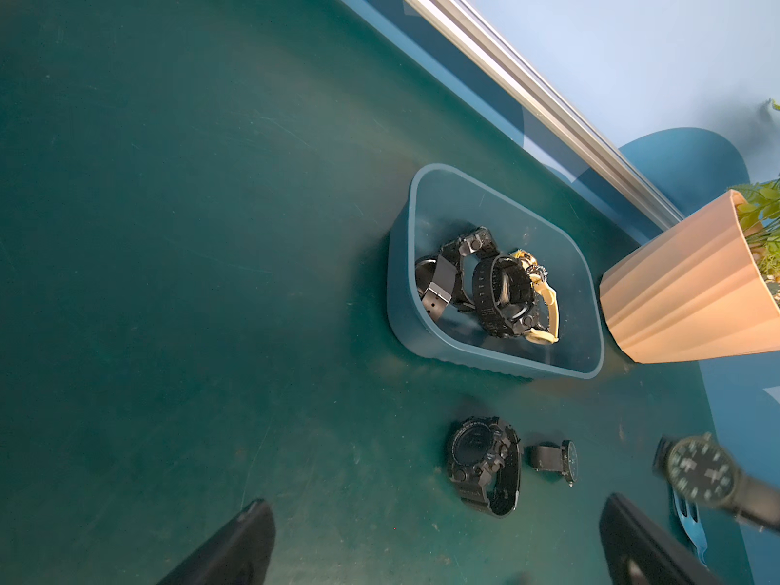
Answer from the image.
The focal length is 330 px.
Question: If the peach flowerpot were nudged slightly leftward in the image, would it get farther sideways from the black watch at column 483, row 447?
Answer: no

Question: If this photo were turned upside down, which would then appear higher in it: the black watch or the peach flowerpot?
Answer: the black watch

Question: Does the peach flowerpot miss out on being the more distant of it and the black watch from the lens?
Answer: no

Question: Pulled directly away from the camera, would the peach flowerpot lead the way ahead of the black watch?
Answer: yes

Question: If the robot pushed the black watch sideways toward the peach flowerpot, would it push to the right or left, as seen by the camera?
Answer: right

